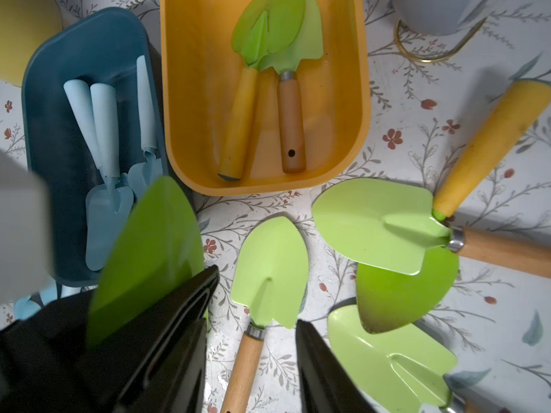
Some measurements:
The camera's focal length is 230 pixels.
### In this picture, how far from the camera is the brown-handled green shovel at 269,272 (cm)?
approximately 24.2 centimetres

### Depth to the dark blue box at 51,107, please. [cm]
approximately 24.7 centimetres

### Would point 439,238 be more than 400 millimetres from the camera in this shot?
no

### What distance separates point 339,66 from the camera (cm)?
approximately 22.0 centimetres

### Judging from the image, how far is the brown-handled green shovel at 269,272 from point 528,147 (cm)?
approximately 24.2 centimetres

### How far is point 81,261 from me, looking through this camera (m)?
approximately 0.240 metres

